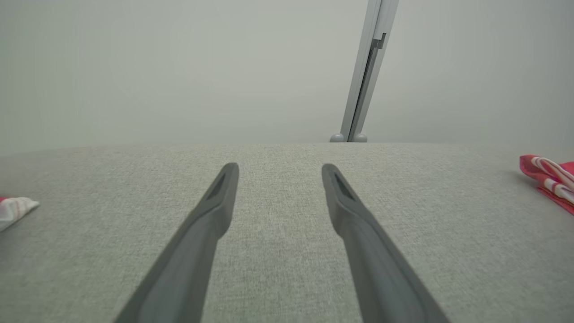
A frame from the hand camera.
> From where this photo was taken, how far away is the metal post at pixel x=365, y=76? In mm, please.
It's roughly 567 millimeters from the lens.
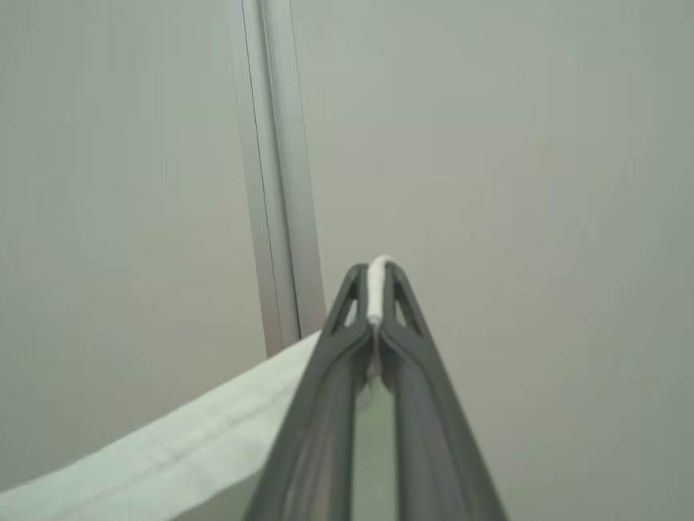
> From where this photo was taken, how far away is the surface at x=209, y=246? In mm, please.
It's roughly 474 millimeters from the lens.
